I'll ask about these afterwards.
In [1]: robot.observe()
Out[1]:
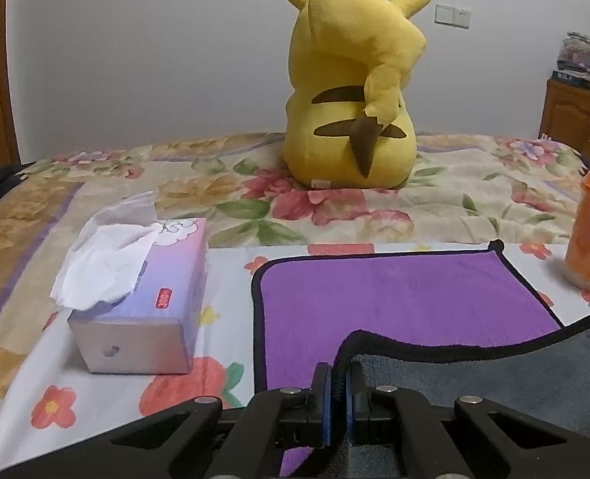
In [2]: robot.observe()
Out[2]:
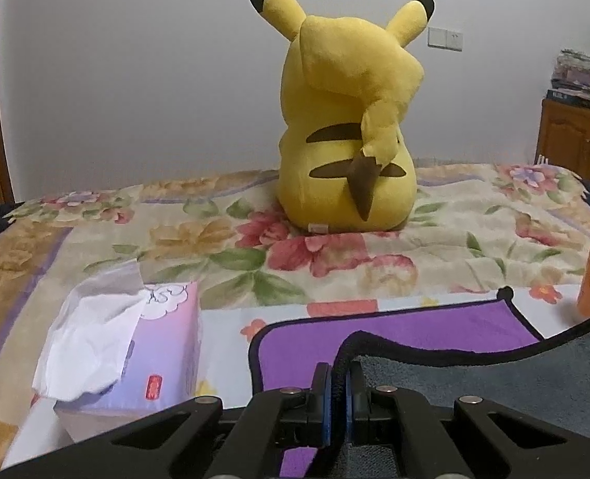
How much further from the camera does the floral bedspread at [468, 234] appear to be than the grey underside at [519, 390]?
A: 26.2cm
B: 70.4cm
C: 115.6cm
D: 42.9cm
D
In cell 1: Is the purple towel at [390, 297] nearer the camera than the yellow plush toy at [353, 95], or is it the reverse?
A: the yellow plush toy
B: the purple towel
B
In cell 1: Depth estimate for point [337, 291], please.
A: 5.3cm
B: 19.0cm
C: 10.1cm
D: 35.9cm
D
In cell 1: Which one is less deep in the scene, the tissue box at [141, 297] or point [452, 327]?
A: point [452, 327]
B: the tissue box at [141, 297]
B
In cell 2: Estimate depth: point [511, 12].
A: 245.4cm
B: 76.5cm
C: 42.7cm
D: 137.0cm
D
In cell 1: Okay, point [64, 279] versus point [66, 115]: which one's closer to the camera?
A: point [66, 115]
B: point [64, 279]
B
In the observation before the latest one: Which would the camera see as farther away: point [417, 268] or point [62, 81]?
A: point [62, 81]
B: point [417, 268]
A
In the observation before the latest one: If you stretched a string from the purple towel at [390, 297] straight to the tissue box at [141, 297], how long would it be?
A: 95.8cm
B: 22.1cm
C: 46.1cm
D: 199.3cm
B
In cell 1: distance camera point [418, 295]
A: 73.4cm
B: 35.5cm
B
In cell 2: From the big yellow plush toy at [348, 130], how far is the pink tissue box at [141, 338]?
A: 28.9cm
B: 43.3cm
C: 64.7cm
B
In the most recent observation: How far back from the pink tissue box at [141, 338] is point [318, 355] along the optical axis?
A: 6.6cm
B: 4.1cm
A
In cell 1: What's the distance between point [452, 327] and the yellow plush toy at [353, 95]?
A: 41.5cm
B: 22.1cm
A
